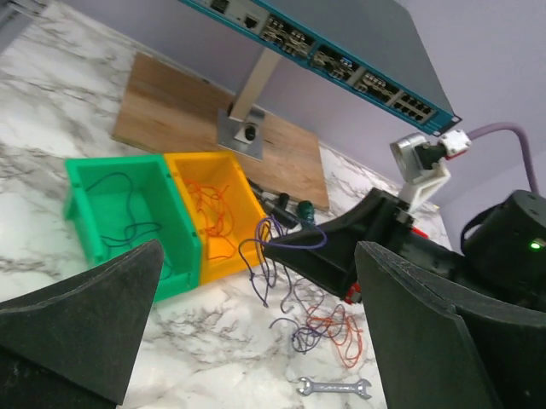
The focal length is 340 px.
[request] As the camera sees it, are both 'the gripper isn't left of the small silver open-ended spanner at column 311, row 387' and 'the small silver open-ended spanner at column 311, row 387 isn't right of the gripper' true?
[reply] no
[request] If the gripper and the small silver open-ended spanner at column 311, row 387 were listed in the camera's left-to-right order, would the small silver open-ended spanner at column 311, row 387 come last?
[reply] yes
